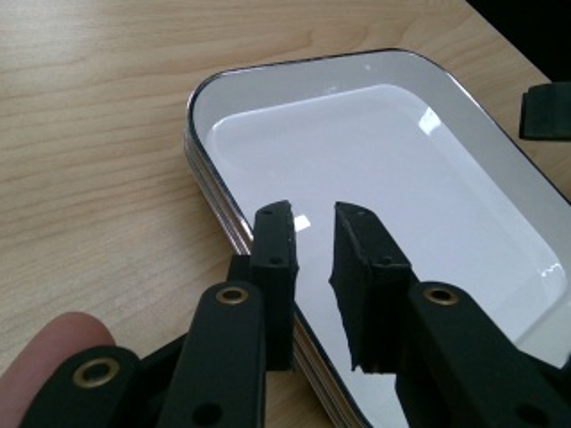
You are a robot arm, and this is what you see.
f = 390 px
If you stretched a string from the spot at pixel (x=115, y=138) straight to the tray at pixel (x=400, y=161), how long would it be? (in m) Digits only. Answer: 0.136
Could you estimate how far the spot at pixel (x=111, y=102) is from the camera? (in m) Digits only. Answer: 0.164
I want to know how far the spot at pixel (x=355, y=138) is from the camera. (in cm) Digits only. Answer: 19.7
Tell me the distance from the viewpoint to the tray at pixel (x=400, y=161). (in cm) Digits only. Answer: 20.0
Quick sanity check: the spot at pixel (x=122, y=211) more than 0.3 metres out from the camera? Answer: no
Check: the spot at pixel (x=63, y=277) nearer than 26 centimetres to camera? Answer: yes
